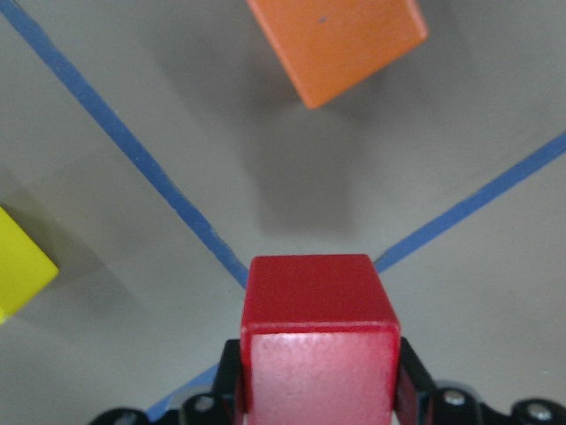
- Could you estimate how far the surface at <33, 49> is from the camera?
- 0.194 meters
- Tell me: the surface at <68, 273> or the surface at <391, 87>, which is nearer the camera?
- the surface at <391, 87>
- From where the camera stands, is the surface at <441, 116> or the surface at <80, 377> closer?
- the surface at <441, 116>
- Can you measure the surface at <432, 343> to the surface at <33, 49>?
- 0.267 meters
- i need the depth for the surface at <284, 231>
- 0.226 meters
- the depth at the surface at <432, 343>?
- 0.250 meters
